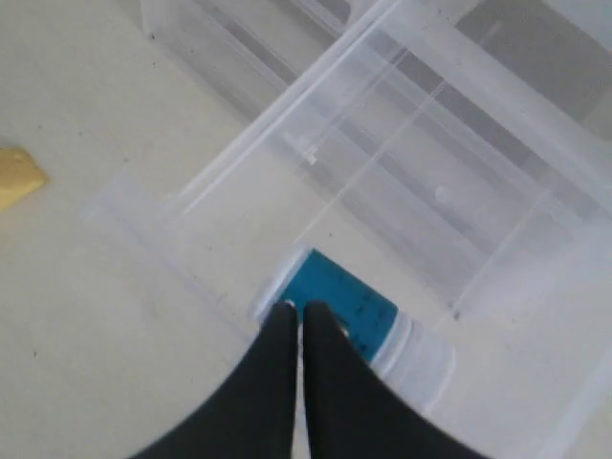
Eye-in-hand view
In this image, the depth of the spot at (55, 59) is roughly 379 mm.
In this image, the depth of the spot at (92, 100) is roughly 370 mm.
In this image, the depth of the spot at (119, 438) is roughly 281 mm.
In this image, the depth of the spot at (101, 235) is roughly 329 mm.
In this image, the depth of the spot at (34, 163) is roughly 337 mm.
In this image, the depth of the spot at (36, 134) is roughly 349 mm.
